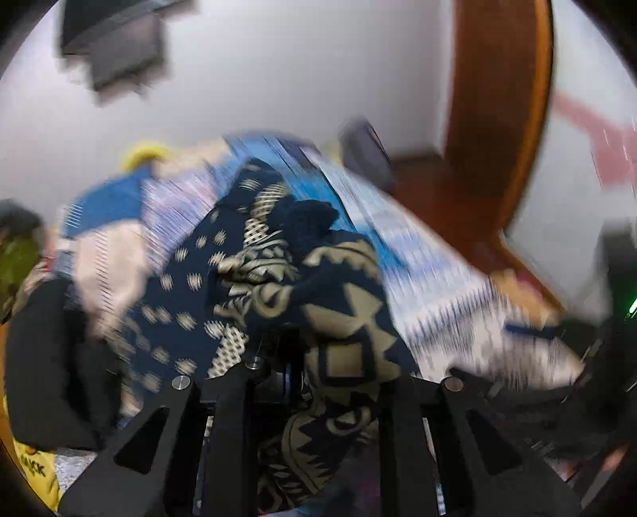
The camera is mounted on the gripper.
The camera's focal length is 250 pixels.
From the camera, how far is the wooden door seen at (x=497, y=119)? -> 1132mm
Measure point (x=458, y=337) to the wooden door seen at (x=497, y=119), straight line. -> 1728mm
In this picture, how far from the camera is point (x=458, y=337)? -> 231mm
